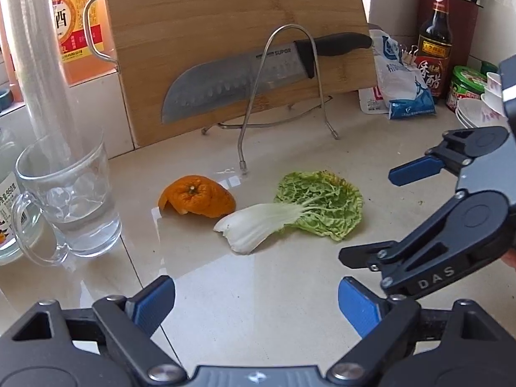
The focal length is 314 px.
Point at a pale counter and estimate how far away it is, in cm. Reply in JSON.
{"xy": [269, 303], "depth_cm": 22.5}
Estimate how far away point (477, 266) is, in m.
0.135
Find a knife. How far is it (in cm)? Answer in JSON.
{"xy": [226, 83], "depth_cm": 30.0}
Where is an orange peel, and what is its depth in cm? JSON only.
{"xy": [198, 196], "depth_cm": 26.9}
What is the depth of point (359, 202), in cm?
27.9
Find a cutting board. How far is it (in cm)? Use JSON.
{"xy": [235, 27], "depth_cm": 29.1}
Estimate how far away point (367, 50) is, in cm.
39.5
